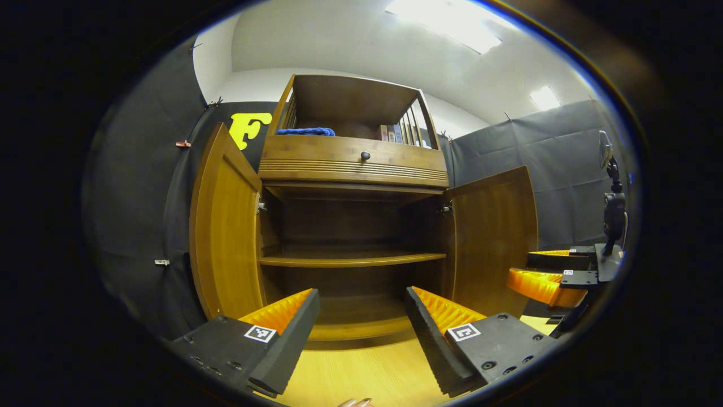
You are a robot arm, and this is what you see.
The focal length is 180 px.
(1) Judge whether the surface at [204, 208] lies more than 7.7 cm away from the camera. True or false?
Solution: true
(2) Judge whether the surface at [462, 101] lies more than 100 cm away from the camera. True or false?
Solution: true
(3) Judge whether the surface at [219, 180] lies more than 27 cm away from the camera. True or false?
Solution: false
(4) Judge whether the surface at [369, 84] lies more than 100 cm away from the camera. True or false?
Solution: false
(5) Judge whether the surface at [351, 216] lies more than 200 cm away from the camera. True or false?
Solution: false
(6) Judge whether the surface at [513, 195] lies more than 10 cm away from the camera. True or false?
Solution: true
